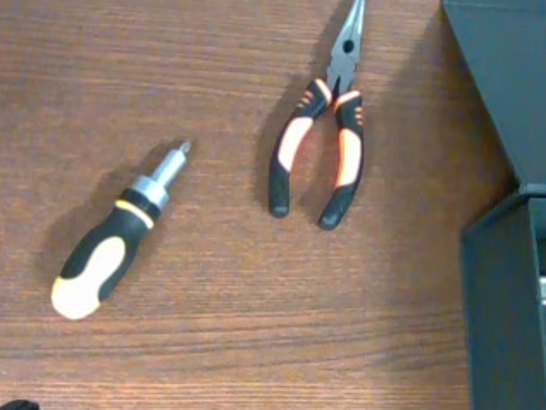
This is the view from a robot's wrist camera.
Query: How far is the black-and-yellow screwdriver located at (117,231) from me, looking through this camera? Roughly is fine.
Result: About 0.30 m.
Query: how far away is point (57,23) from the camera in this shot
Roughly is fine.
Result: About 0.37 m.
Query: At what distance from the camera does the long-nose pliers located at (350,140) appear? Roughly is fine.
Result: About 0.34 m.
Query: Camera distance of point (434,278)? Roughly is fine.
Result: About 0.33 m.
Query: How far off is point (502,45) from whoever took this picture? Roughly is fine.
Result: About 0.36 m.
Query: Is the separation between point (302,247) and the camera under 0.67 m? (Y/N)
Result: Y.
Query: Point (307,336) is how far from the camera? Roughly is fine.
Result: About 0.32 m.
